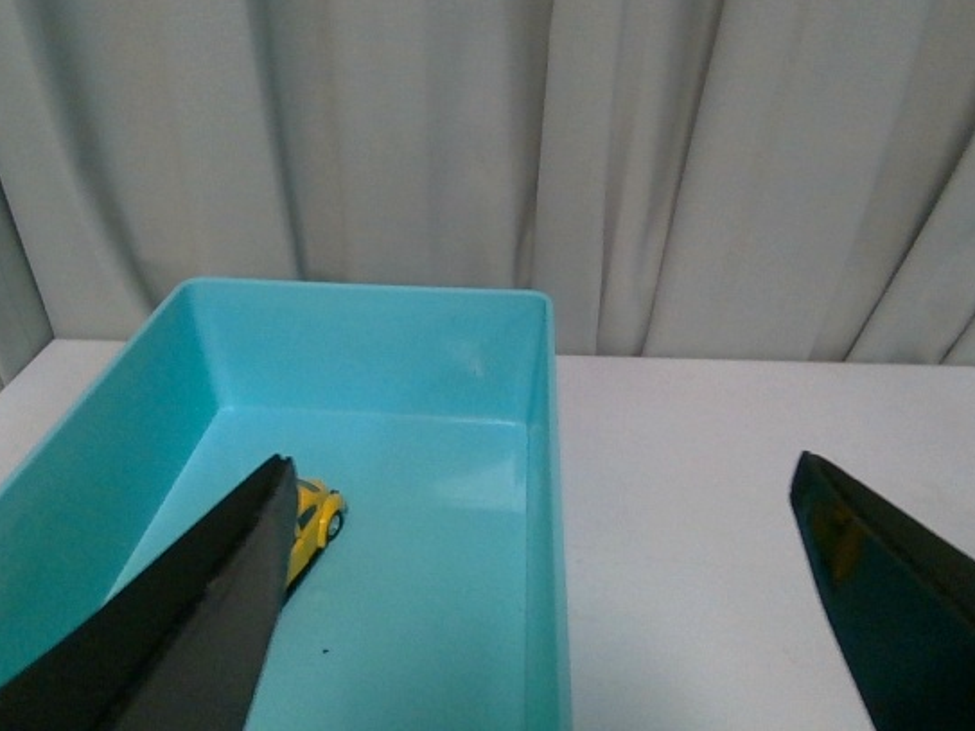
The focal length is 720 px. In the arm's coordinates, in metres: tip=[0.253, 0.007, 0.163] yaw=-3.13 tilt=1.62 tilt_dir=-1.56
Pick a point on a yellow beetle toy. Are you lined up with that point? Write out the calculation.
Yellow beetle toy: pixel (311, 518)
Where the gripper would land if lowered vertically: below the image
Offset right in the image ≈ -0.087 m
Offset up in the image ≈ 0.209 m
Image right, in the arm's axes = (cos(yaw), sin(yaw)) = (cos(-3.13), sin(-3.13)) = (-1.000, -0.012)
Image up, in the arm's axes = (-sin(yaw), cos(yaw)) = (0.012, -1.000)
Move = offset right × image right + offset up × image up = -0.087 × (-1.000, -0.012) + 0.209 × (0.012, -1.000) = (0.090, -0.208) m
Target = tip + move = (0.253, 0.007) + (0.090, -0.208) = (0.343, -0.201) m
Distance to move = √(0.090² + (-0.208)²) = 0.227 m
Lined up (within 0.02 m)? 0.227 ≥ 0.02, so no
